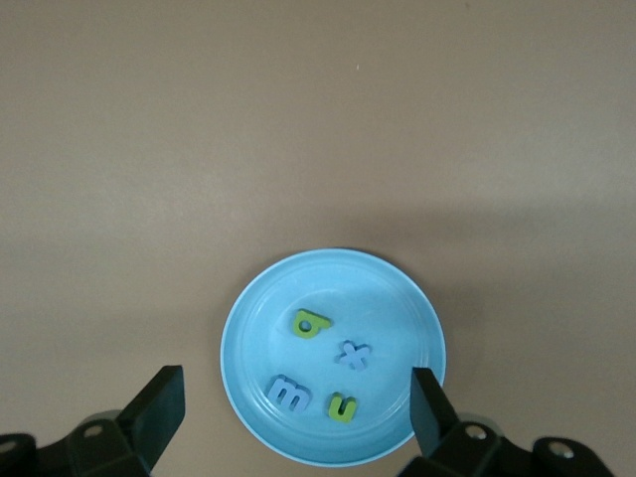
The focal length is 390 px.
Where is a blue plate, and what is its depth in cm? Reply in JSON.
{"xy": [328, 332], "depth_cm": 36.1}
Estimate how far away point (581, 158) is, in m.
0.348
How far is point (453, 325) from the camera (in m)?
0.363
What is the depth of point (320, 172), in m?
0.354
